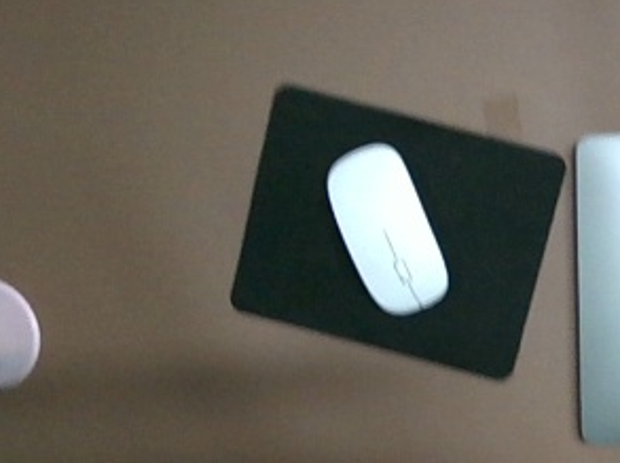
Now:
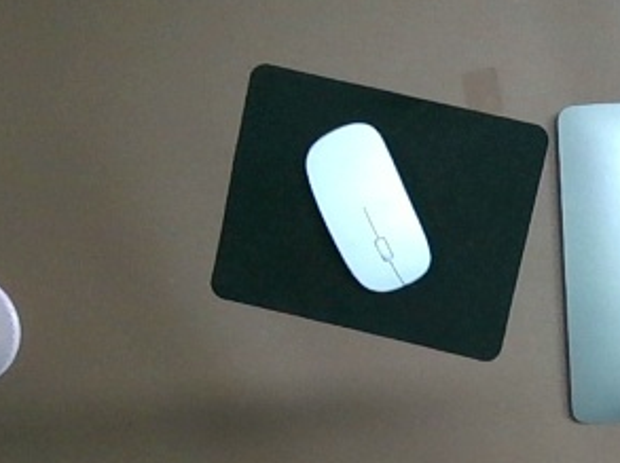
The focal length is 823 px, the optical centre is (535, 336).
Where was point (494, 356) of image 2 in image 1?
[506, 375]
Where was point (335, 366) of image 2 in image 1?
[350, 382]
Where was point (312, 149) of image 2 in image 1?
[333, 170]
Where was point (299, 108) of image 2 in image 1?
[320, 129]
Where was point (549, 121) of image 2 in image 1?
[567, 150]
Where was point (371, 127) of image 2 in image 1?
[391, 150]
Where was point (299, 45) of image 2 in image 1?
[322, 67]
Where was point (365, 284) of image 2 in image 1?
[383, 305]
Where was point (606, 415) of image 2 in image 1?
[613, 438]
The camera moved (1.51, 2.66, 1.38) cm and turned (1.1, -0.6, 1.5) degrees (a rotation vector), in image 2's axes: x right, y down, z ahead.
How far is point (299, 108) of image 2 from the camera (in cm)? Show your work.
In image 1: (320, 129)
Lens distortion: small
With the camera's turn undone = (320, 129) rotated by (-1.1, 0.6, -1.5) degrees = (325, 152)
Shift in y = 152 - 108 = 44 px
Pixels from centre = 152 - 336 = -184 px
Depth = (focal length * move down - pixels from centre * move ahead) / shift = (823 * 2.66 - (-184) * 1.38) / 44 = (2189.18 - (-253.92)) / 44 = 2443.1 / 44 = 55.5 cm
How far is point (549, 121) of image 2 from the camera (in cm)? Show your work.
In image 1: (567, 150)
Lens distortion: small
With the camera's turn undone = (567, 150) rotated by (-1.1, 0.6, -1.5) degrees = (571, 166)
Shift in y = 166 - 121 = 45 px
Pixels from centre = 166 - 336 = -170 px
Depth = (focal length * move down - pixels from centre * move ahead) / shift = (823 * 2.66 - (-170) * 1.38) / 45 = (2189.18 - (-234.6)) / 45 = 2423.78 / 45 = 53.9 cm
